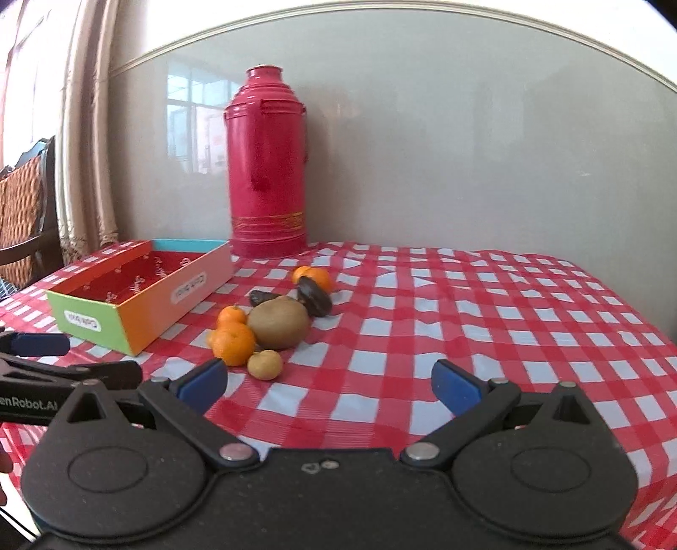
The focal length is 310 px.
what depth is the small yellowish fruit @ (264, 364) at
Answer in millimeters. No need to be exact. ~242 mm
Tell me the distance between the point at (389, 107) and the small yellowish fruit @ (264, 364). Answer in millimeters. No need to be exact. ~547 mm
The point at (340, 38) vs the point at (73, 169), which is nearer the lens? the point at (340, 38)
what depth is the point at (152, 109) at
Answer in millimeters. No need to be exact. ~649 mm
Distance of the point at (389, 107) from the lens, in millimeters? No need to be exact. ~549 mm
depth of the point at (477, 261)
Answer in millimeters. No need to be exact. ~525 mm
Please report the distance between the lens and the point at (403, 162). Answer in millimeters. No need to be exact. ~584 mm
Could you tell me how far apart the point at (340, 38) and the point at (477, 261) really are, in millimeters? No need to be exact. ~534 mm
